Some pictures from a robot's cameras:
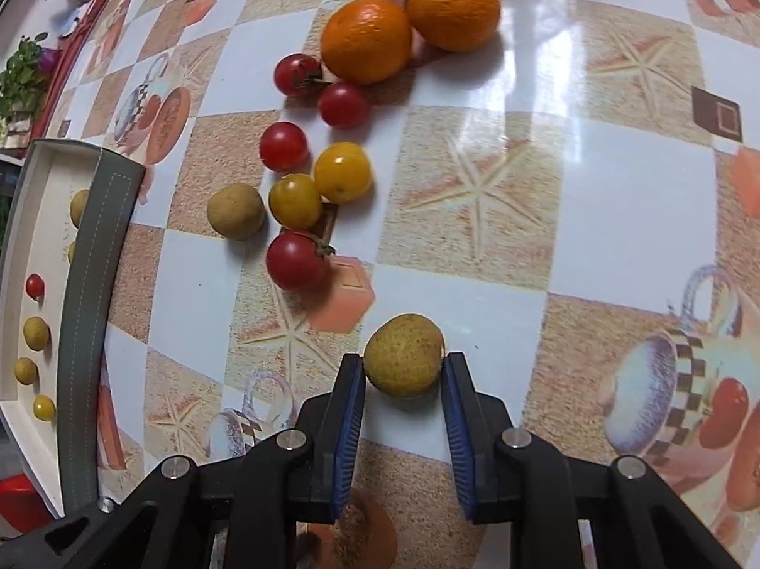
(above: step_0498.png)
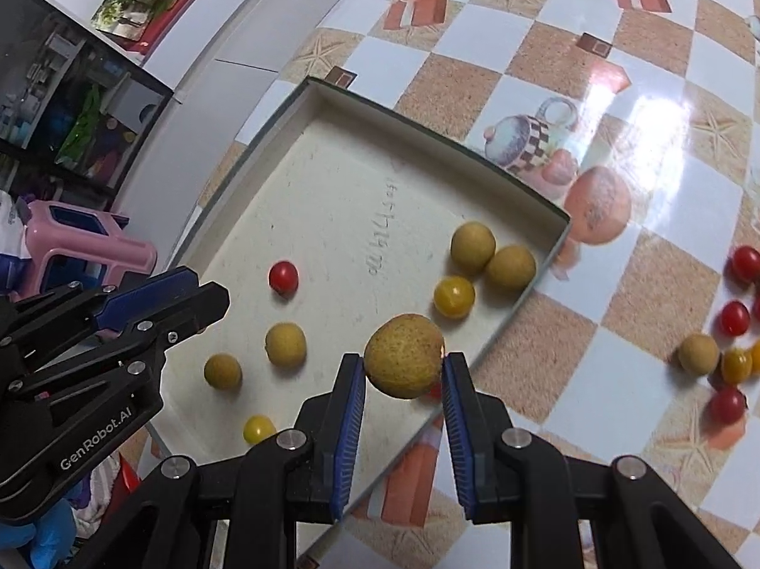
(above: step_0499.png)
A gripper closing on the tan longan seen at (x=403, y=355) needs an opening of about 2.4 cm.
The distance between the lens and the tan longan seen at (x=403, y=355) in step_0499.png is 11.1 cm.
